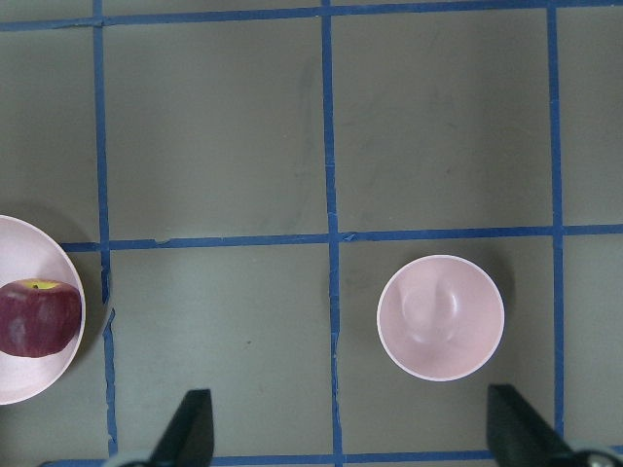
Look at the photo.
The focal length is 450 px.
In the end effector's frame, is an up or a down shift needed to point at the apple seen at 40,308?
down
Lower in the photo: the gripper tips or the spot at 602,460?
the spot at 602,460
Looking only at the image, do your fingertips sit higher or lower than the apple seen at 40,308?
lower
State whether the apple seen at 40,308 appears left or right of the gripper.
left
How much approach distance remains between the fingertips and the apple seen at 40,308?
24.2 cm
